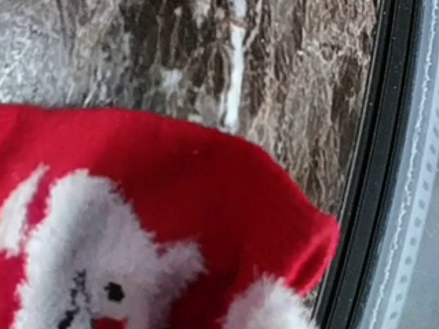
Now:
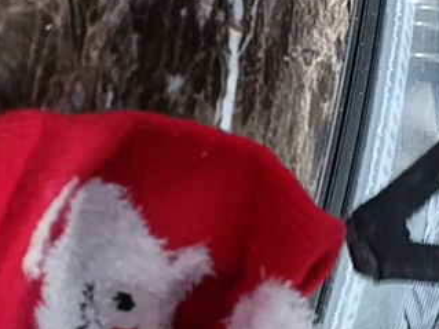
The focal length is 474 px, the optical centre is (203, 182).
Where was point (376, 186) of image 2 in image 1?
[417, 182]
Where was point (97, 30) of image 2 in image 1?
[87, 32]
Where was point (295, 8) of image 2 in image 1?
[308, 4]
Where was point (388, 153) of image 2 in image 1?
[432, 149]
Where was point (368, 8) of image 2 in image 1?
[399, 3]
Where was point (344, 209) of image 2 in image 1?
[382, 204]
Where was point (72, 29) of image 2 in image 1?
[62, 32]
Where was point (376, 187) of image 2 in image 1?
[417, 184]
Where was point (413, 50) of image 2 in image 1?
out of view
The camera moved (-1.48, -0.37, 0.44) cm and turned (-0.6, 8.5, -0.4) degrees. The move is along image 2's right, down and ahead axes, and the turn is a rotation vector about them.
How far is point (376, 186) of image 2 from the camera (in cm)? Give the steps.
Same point in image 1: (417, 182)
Lens distortion: too large to triangulate
Depth ≈ 24.5 cm
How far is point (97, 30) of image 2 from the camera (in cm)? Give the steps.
Same point in image 1: (87, 32)
Lens distortion: too large to triangulate
Depth ≈ 7.0 cm
